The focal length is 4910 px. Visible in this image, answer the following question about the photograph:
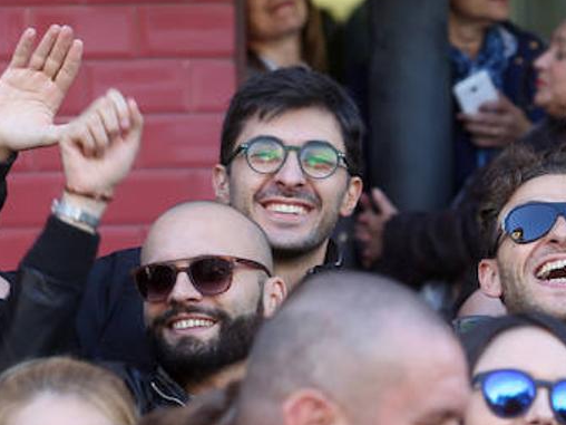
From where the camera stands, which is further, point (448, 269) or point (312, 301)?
point (448, 269)

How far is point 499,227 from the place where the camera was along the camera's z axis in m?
11.1

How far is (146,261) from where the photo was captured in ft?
35.2

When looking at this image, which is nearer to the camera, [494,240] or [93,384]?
[93,384]

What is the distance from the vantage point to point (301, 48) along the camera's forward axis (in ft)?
52.6

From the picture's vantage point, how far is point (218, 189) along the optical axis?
1229 cm

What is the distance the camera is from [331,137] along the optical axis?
1193cm

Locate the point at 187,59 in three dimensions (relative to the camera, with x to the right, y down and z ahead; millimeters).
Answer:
(-296, -474, 15269)

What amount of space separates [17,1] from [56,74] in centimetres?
358

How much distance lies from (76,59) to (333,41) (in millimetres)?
5659

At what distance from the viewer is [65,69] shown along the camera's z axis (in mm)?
11492

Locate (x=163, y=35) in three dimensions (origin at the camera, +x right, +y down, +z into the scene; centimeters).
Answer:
(-37, -55, 1524)

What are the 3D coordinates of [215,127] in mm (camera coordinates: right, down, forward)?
(-209, -263, 15268)

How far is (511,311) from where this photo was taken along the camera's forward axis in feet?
34.8

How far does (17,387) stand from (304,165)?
8.86 ft

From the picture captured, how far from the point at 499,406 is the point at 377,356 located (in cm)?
184

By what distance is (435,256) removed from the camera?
1410 centimetres

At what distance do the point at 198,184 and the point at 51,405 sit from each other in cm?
636

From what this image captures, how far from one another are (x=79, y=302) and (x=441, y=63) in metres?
5.21

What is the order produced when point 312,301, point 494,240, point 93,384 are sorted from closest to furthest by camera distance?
point 312,301 → point 93,384 → point 494,240

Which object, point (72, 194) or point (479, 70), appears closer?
point (72, 194)

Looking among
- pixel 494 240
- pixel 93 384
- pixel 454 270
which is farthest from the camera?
pixel 454 270

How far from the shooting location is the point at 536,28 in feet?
59.2
